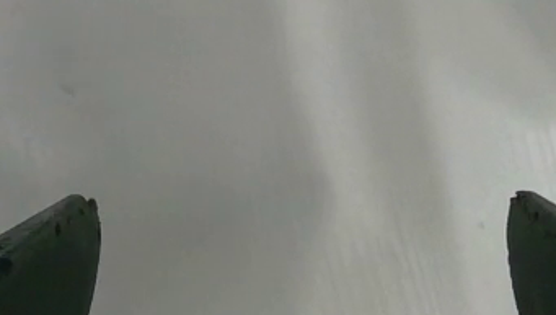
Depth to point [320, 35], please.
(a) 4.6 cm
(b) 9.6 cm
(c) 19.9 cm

(c) 19.9 cm

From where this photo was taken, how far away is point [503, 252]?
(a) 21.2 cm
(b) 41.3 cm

(a) 21.2 cm

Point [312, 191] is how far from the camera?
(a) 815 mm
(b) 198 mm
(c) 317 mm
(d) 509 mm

(b) 198 mm

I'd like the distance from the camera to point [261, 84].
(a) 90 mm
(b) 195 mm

(b) 195 mm

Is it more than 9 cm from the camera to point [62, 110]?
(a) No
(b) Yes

(b) Yes

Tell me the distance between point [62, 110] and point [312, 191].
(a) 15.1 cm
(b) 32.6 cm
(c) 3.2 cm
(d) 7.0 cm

(d) 7.0 cm

